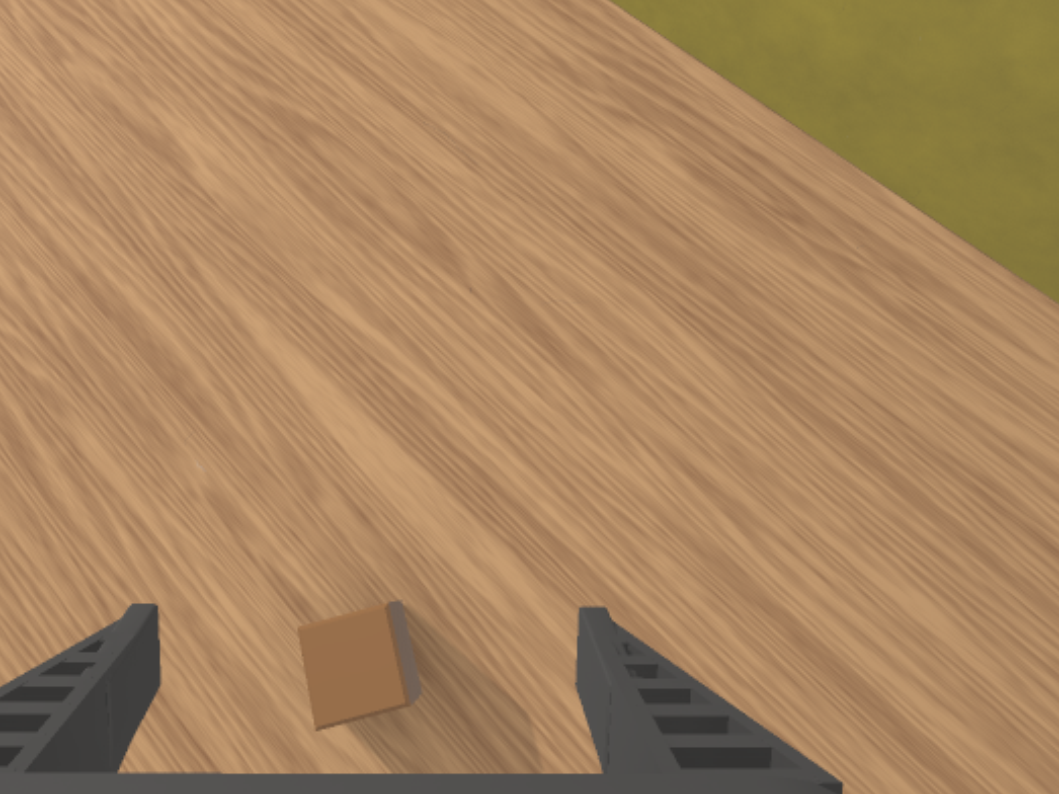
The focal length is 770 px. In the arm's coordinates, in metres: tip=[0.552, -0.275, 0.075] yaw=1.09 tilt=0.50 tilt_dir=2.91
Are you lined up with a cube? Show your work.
Cube: at (359, 665)
Where the gripper would land: (420, 622)
Gap right in the image ≈ -0.014 m
Gap up in the image ≈ -0.011 m
Image right, in the arm's axes = (cos(yaw), sin(yaw)) = (cos(1.09), sin(1.09)) = (0.462, 0.887)
Image up, in the arm's axes = (-sin(yaw), cos(yaw)) = (-0.887, 0.462)
Move = gap right × image right + gap up × image up = -0.014 × (0.462, 0.887) + (-0.011) × (-0.887, 0.462) = (0.003, -0.018) m
Goal = tip + move = (0.552, -0.275) + (0.003, -0.018) = (0.555, -0.293) m
Distance to move = √(0.003² + (-0.018)²) = 0.018 m
Lined up (within 0.02 m)? 0.018 < 0.02, so yes
